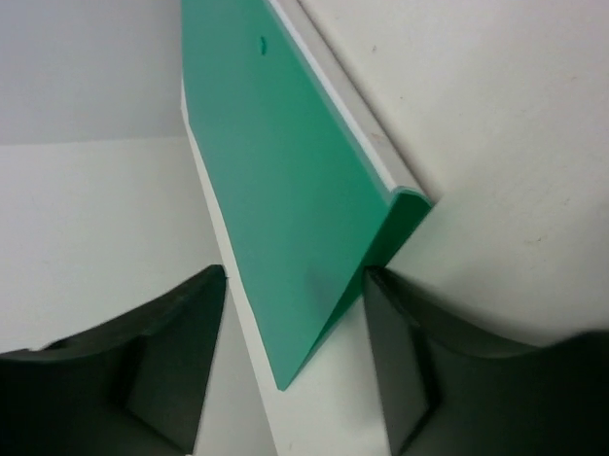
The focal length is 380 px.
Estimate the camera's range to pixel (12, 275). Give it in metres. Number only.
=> 0.451
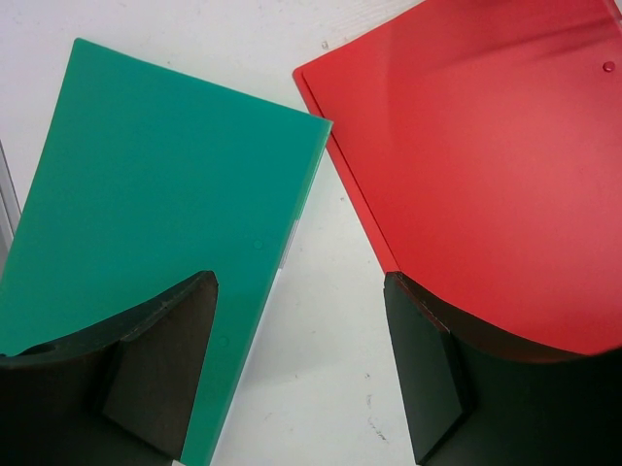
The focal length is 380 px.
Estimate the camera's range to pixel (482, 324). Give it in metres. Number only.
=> 0.091
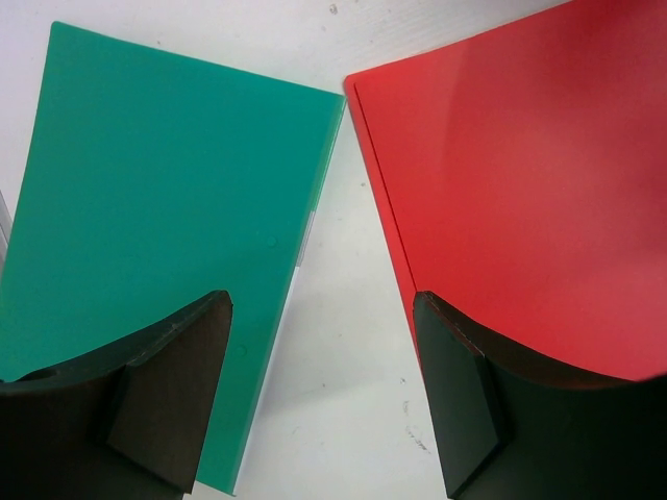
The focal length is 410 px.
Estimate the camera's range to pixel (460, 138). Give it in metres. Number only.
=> 0.290
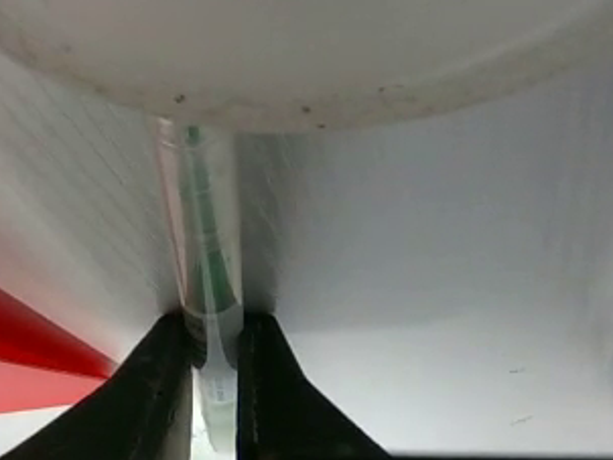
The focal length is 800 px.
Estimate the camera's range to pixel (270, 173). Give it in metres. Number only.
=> 0.104
